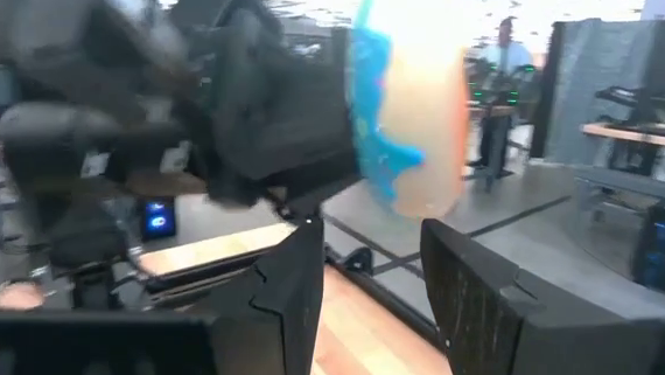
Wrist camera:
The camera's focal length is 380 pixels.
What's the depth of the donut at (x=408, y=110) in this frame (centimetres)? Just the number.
9.2

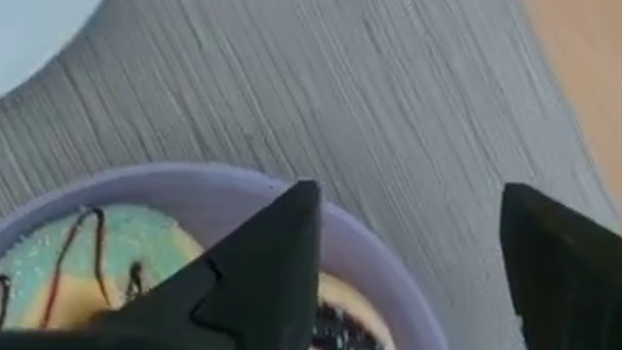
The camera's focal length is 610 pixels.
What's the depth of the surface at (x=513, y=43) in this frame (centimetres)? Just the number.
23.3

